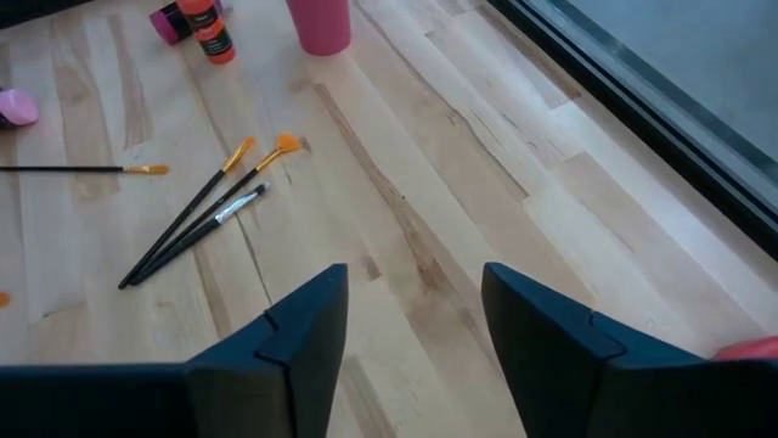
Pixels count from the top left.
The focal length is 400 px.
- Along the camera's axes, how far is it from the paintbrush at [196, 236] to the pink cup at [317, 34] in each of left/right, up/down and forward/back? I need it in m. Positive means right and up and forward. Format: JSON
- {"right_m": 0.088, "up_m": 0.210, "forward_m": 0.085}
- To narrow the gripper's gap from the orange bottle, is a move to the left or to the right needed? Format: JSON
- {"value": "left"}
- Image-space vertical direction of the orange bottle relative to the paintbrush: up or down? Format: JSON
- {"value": "up"}
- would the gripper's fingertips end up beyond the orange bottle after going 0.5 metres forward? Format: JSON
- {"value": true}
